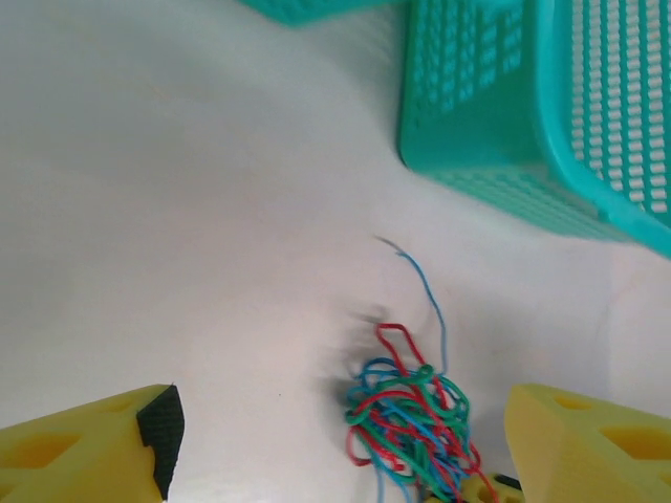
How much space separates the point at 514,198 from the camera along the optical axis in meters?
0.244

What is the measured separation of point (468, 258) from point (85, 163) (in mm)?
226

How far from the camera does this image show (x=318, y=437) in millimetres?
197

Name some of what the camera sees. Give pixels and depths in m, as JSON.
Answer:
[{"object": "teal basket", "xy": [493, 105], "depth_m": 0.174}]

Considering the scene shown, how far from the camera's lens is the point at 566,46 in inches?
14.87

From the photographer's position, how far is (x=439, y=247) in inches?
10.32

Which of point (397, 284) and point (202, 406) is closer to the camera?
point (202, 406)

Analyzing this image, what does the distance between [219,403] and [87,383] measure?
1.98 inches

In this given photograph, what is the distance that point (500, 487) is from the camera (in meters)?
0.219

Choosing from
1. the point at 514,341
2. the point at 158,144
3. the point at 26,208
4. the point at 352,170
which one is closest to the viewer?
the point at 26,208

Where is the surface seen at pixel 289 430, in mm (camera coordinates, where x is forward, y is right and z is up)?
(188, -21, -82)

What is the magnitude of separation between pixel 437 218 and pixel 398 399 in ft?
0.387

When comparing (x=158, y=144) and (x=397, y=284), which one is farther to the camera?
(x=397, y=284)

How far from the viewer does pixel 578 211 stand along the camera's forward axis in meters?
0.218

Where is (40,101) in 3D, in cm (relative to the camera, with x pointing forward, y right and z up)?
(14.1, -10.2, 5.2)

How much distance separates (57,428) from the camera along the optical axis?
0.073 m

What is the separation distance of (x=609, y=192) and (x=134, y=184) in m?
0.191

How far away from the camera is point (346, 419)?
7.97 inches
